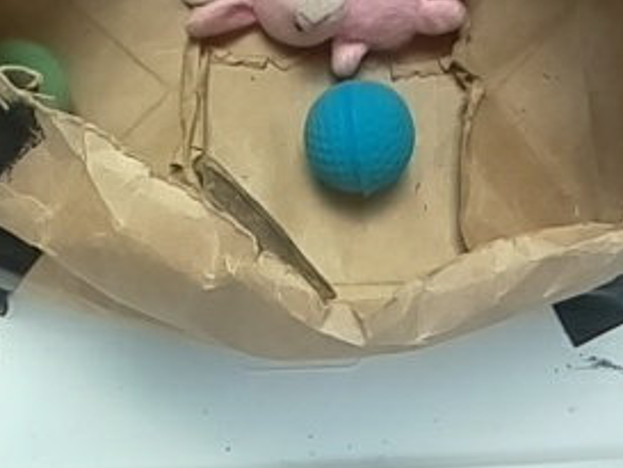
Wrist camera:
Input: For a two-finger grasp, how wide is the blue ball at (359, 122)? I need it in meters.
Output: 0.037 m
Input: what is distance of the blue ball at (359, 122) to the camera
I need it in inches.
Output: 10.2 in
